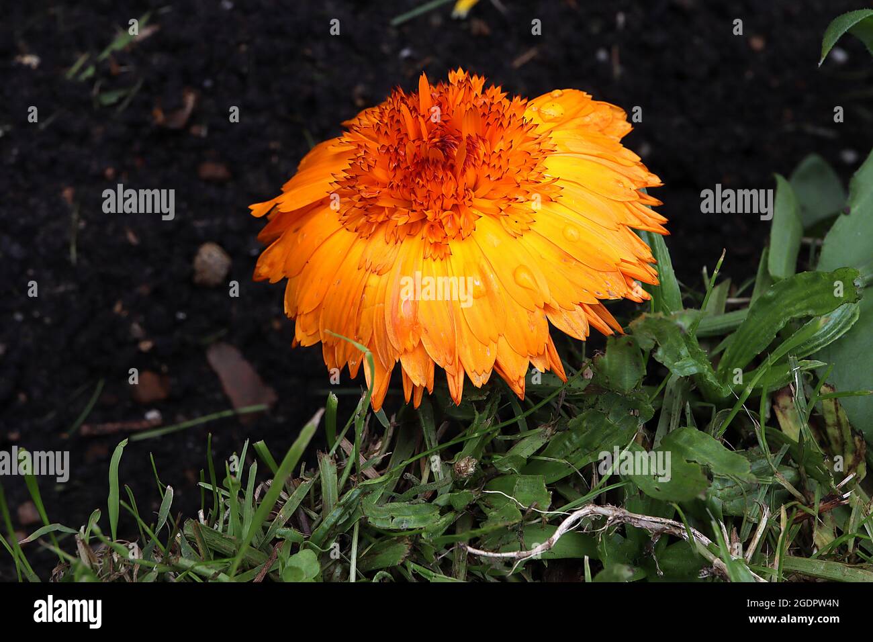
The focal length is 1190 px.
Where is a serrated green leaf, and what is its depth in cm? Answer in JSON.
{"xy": [786, 310], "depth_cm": 20.7}
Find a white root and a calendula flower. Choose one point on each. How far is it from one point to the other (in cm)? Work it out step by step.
White root: at (618, 518), depth ~ 19.4 cm
Calendula flower: at (460, 234), depth ~ 19.0 cm
Offset across the image ~ 5.3 cm
Depth offset = 19.4 - 19.0 = 0.4 cm
Distance = sqrt(offset across the image**2 + depth offset**2) = sqrt(5.3**2 + 0.4**2) = 5.3 cm
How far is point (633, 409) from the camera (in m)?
0.204
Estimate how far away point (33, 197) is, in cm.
28.2
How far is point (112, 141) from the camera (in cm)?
28.7
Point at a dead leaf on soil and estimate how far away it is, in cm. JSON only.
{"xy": [238, 378], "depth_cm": 27.1}
